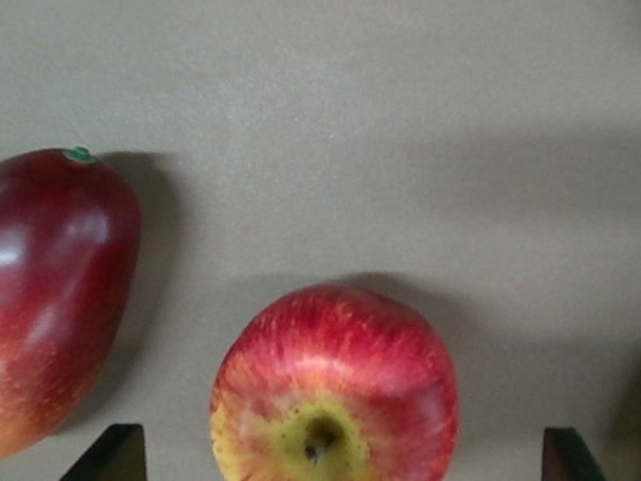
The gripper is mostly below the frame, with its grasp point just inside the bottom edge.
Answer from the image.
the apple near column 334, row 414 left/right from fingers: Left by 0.4 centimeters
finger alignment to the elongated red-yellow fruit near column 9, row 304: Left by 10.1 centimeters, up by 3.1 centimeters
the elongated red-yellow fruit near column 9, row 304 distance along gripper axis: 3.7 centimeters
vertical aim offset for the apple near column 334, row 414, gripper frame: Up by 0.6 centimeters
